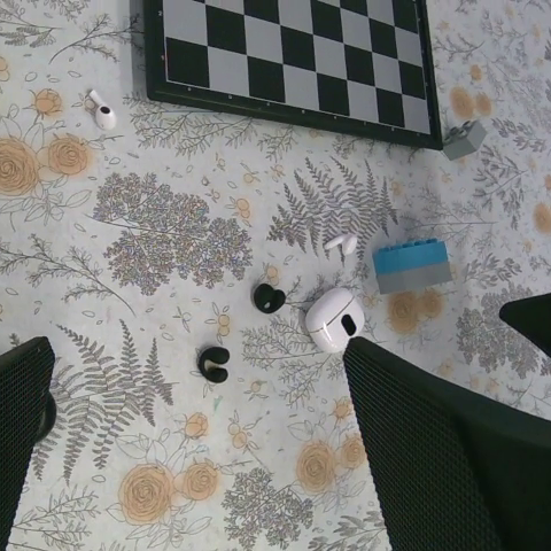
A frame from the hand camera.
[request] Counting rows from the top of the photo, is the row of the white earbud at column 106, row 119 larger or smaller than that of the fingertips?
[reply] smaller
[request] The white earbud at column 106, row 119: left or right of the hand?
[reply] left
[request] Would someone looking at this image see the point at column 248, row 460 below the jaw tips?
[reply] yes
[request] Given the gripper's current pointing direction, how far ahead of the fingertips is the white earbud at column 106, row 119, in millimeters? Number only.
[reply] 226
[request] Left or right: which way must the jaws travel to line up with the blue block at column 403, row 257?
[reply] right
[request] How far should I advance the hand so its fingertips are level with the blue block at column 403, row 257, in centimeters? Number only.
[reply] 21.5
